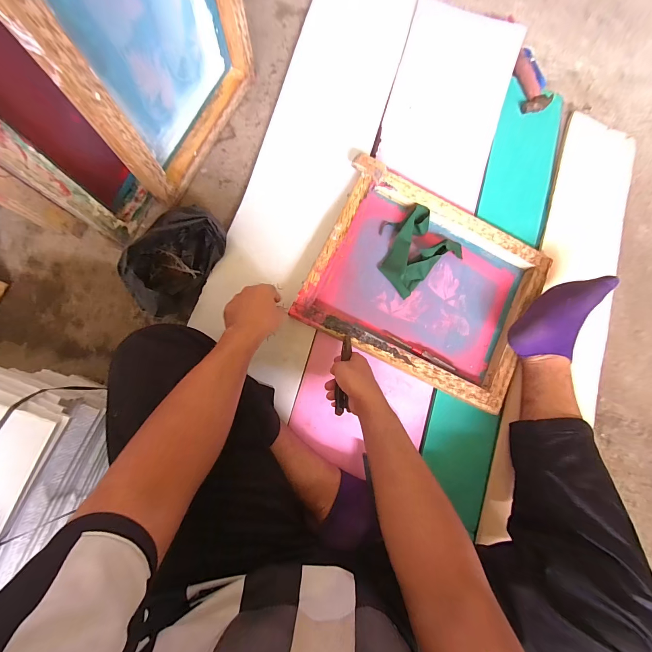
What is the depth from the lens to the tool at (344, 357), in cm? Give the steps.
Edge pixels: (345, 336), (340, 415)
Physical size parallel to the image plane ≈ 14.6 cm
Apparent size = √((345 − 340)² + (415 − 336)²) = 79 px
Focal length ≈ 310 px
Distance from the camera = focal length × physical size ÷ apparent size = 310 × 14.6 ÷ 79 = 57.3 cm
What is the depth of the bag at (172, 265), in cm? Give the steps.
Edge pixels: (198, 207), (143, 311)
Physical size parallel to the image plane ≈ 22.0 cm
Apparent size = √((198 − 143)² + (311 − 207)²) = 118 px
Distance from the camera = focal length × physical size ÷ apparent size = 310 × 22.0 ÷ 118 = 57.8 cm
